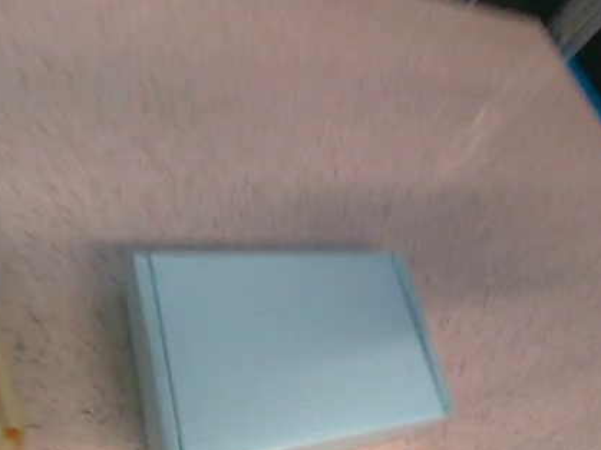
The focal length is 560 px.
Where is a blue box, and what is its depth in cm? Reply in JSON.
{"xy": [280, 357], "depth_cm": 27.0}
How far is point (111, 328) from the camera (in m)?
0.279
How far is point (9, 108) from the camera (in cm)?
30.8
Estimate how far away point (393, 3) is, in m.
0.573
